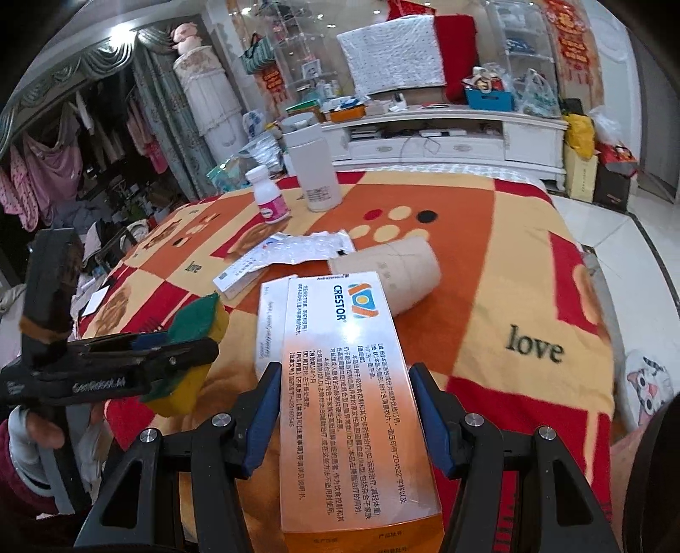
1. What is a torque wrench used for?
It is used to tighten a bolt or nut to a set amount of turning force.
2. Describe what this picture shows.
A gripper's jaws are around a Crestor medicine box above a patterned cloth with bottles, a roll and a sponge nearby, in a cluttered living room.
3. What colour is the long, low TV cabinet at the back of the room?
White
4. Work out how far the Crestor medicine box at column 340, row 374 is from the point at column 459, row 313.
15.3 centimetres
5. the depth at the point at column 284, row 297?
26.8 centimetres
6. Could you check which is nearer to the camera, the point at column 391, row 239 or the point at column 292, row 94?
the point at column 391, row 239
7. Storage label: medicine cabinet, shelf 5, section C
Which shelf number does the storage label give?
The label gives shelf 5.
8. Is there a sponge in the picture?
Yes, there is.
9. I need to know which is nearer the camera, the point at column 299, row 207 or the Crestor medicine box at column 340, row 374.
the Crestor medicine box at column 340, row 374
